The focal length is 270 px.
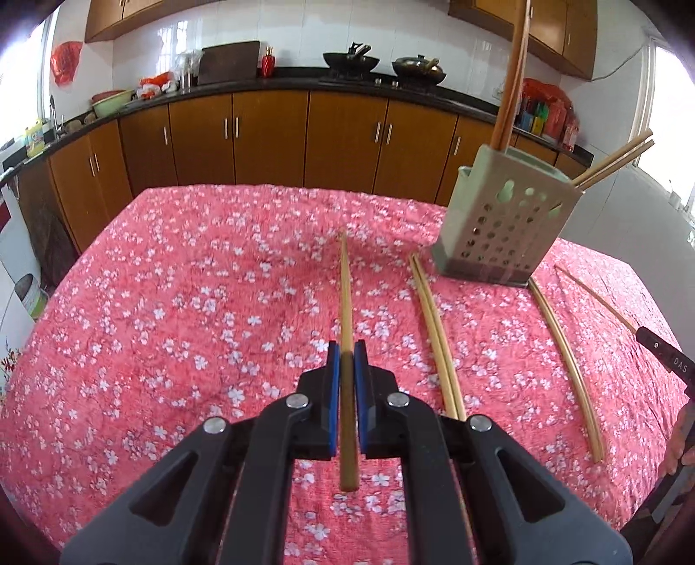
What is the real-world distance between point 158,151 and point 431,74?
5.066 ft

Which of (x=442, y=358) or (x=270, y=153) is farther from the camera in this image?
(x=270, y=153)

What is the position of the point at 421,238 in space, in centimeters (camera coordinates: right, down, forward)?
(9.1, -5.5, 31.4)

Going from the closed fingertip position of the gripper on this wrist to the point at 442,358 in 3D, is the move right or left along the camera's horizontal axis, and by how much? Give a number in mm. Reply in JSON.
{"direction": "right", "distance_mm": 74}

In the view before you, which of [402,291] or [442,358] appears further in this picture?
[402,291]

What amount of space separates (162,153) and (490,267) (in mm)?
1590

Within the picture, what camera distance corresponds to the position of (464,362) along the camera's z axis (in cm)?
19.5

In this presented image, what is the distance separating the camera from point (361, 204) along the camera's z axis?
354mm

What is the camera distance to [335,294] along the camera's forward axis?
23.2 centimetres

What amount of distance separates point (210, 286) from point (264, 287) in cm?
5.1

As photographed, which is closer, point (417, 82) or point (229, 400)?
point (229, 400)

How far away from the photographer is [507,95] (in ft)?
0.403

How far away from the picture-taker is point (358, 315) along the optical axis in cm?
21.8

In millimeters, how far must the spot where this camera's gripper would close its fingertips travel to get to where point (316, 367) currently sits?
58

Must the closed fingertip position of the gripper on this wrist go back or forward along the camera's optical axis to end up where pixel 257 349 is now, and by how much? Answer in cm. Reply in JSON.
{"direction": "forward", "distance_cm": 5.3}

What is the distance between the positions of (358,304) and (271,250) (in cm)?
10.9

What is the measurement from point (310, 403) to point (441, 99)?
60.95 inches

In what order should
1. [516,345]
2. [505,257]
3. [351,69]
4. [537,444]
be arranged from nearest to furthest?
[537,444] < [516,345] < [505,257] < [351,69]

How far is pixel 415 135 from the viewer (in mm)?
1162

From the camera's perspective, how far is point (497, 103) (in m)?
1.412

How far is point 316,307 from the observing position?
21.9cm

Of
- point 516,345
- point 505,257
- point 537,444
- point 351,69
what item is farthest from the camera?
point 351,69

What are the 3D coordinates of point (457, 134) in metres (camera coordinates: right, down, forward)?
(0.575, -0.774, 1.149)

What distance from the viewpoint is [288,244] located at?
0.900ft

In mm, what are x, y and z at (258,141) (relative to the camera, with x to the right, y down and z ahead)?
(-436, -703, 1136)

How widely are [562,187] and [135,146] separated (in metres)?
1.771

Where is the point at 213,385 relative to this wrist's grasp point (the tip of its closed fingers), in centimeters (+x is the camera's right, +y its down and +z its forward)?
(-9.0, 3.4, 2.6)
